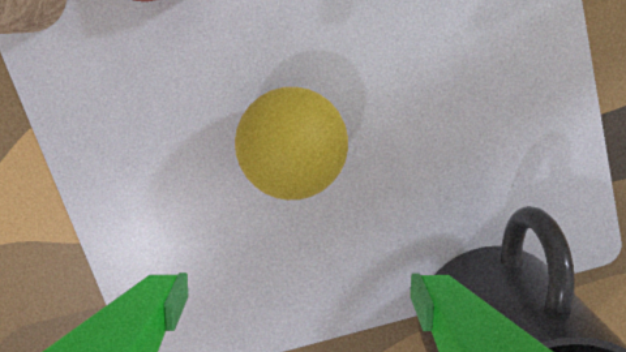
line length the mug at pixel 543,321 to the surface at 18,88 = 10.3 inches.
line length the surface at 157,262 to the ball at pixel 291,144 = 4.6 inches.
line length the surface at 34,335 to the surface at 284,85 = 7.7 inches.
line length the surface at 498,234 to the surface at 188,243 = 6.5 inches.
the mug at pixel 543,321 distance to camera = 9.0 inches.
nearer item, the ball at pixel 291,144 vs the surface at 131,112 = The ball at pixel 291,144.
